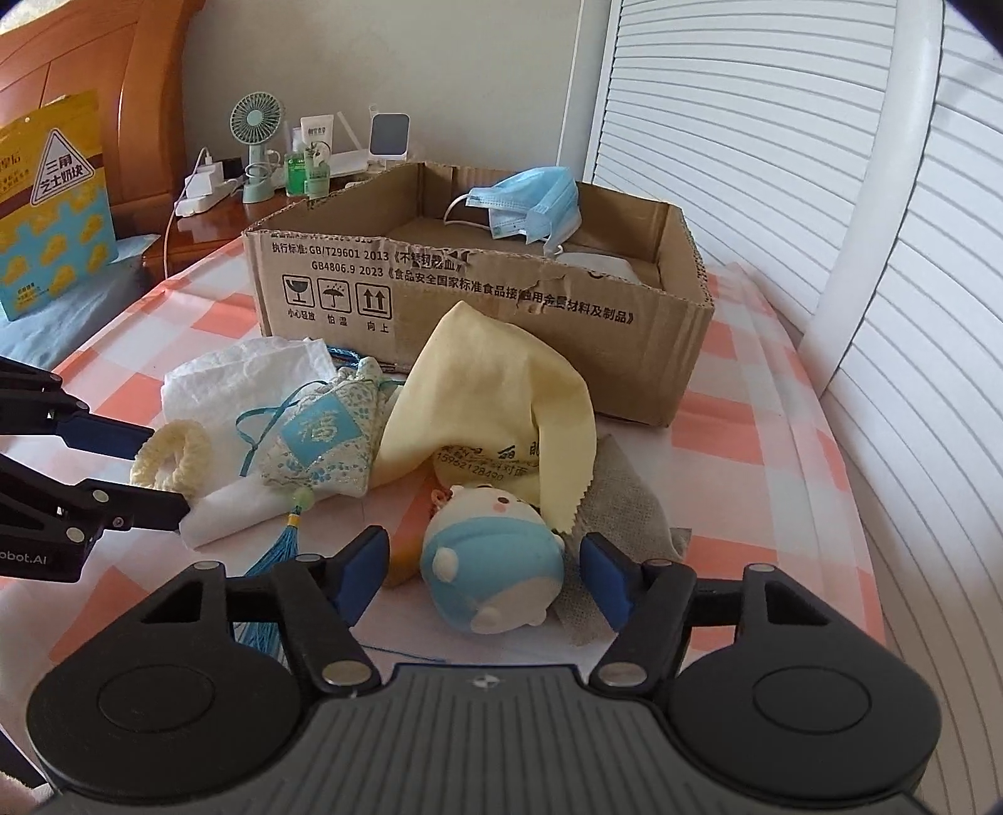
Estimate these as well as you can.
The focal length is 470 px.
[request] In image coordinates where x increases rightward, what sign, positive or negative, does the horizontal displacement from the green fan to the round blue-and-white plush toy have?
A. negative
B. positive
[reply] B
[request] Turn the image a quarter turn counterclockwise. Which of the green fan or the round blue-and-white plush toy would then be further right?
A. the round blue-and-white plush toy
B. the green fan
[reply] A
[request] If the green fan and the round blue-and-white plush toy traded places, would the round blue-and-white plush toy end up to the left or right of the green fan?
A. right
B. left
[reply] B
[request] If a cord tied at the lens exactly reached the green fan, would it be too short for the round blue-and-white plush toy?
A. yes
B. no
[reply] B
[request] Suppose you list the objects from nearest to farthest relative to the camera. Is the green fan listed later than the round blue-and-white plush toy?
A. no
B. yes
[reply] B
